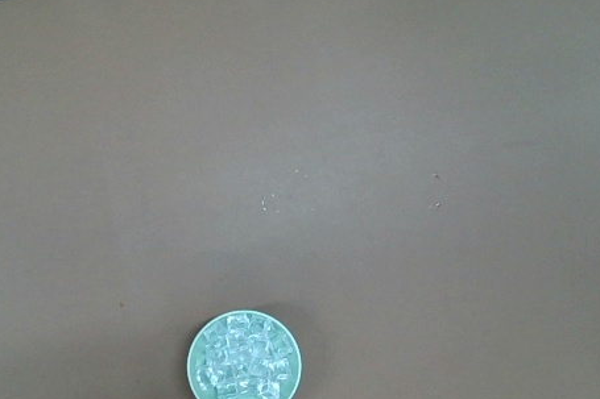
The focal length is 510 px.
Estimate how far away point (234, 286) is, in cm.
64.6
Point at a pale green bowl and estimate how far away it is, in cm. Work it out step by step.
Location: (202, 393)
Edge pixels: (187, 366), (301, 366)
Span in the image = 301 − 187 = 114 px
True span ≈ 13.4 cm
Distance from the camera = focal length × true span ÷ span in the image = 510 × 13.4 ÷ 114 = 59.9 cm
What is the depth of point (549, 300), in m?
0.661
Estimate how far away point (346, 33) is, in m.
0.638
